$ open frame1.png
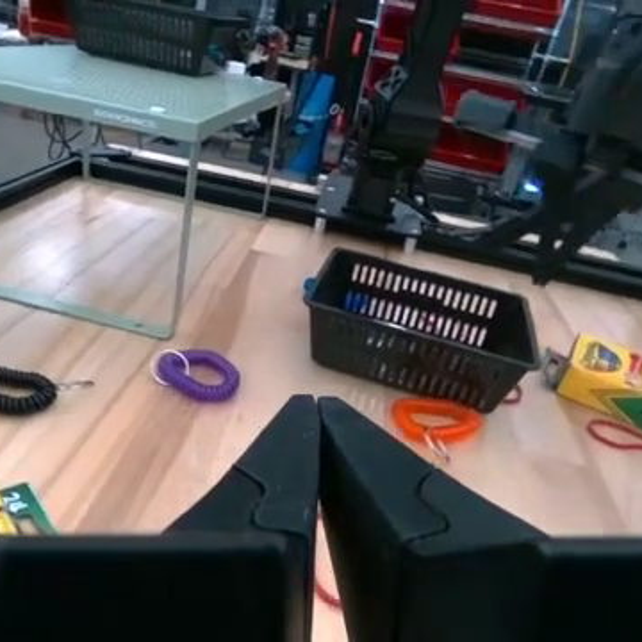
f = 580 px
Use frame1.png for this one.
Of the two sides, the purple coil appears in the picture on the left.
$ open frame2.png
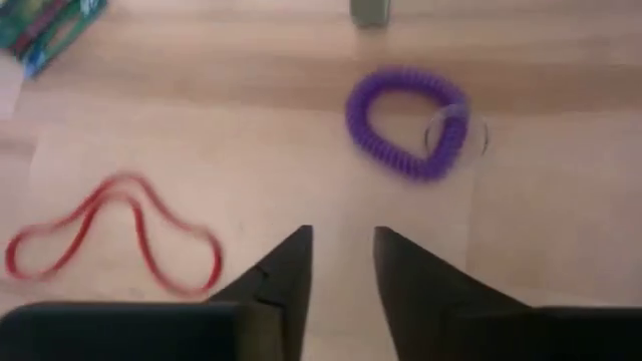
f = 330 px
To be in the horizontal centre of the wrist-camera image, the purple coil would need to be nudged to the left.
